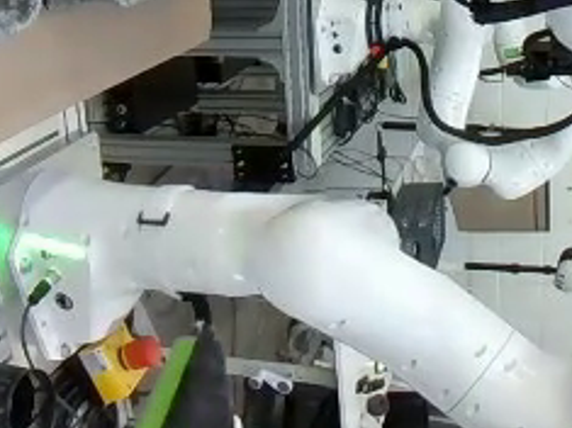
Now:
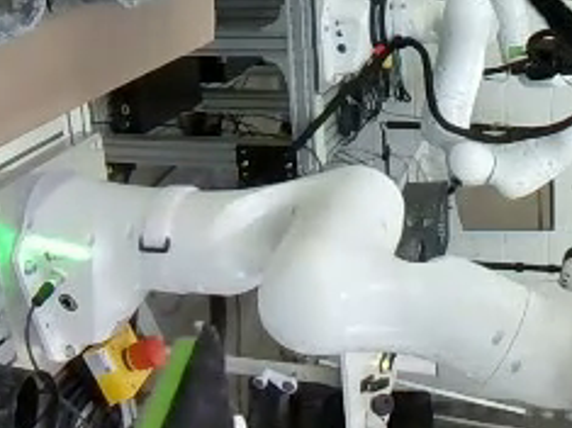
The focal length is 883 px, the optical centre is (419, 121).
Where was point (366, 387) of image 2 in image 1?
[361, 388]
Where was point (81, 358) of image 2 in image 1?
[77, 357]
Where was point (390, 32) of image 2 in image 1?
[386, 33]
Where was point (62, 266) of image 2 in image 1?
[58, 265]
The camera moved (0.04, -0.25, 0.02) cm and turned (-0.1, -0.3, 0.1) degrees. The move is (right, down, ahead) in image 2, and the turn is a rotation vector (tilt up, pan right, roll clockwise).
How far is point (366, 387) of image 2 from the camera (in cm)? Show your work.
Match in image 1: (361, 388)
Lens distortion: too large to triangulate
Depth by eye ≈ 231.7 cm
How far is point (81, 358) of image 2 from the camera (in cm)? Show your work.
Match in image 1: (77, 357)
Lens distortion: too large to triangulate
Depth by eye ≈ 97.6 cm
